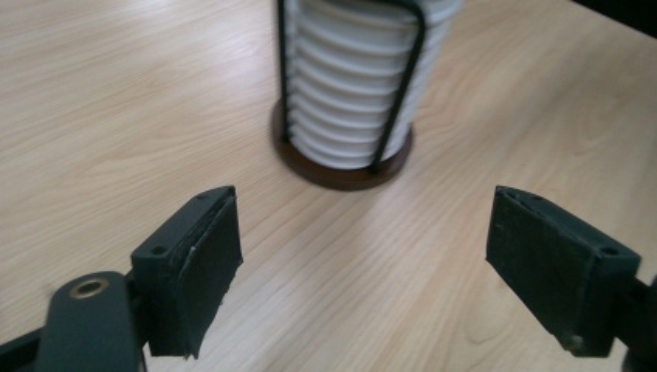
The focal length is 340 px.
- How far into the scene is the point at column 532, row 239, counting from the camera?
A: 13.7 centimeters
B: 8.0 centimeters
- B
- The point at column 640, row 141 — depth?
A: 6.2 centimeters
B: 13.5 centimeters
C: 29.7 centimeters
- C
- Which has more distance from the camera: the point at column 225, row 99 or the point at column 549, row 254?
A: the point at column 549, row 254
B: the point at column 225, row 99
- B
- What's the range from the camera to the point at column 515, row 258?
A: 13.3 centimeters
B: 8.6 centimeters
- B
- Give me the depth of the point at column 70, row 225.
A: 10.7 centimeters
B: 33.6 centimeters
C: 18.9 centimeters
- C
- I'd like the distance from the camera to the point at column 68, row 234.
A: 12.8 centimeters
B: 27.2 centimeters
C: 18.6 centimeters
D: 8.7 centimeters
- C
